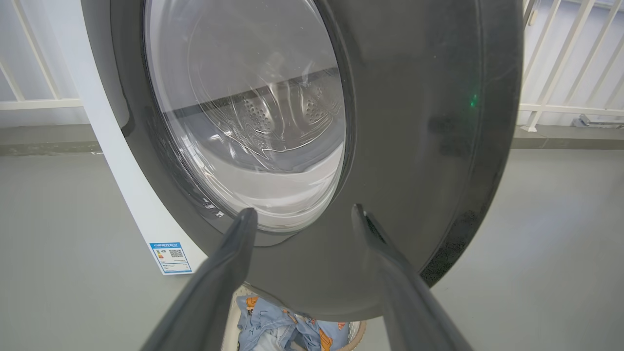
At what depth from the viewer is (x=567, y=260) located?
65.6cm

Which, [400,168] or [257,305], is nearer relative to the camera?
[400,168]

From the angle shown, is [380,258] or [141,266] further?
[141,266]

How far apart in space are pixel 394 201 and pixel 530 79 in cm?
158.6

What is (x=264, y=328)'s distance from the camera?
426 millimetres

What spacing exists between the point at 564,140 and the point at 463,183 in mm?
1713

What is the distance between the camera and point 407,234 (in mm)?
140

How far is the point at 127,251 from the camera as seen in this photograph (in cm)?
64.3

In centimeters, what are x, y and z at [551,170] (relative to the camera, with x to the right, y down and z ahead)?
(114.6, -0.5, 110.1)

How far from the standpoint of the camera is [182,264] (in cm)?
55.2

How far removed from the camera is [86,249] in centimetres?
64.1

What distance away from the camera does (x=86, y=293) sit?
53.6 centimetres

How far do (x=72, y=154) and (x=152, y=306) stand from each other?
108.1 cm

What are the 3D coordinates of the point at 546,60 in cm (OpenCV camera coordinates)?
(117.3, -55.4, 113.6)

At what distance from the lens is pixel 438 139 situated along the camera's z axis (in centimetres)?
11.6

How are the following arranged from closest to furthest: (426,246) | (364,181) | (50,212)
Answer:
(426,246) → (364,181) → (50,212)

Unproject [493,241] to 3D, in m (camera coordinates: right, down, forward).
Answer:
(0.550, 0.213, 0.714)

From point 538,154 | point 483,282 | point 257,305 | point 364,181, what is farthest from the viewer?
point 538,154

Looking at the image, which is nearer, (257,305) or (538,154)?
(257,305)

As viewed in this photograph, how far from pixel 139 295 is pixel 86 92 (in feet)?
1.488

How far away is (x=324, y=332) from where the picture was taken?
1.377 ft

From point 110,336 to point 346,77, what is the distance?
66.1cm

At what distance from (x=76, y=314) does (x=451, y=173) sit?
756 mm
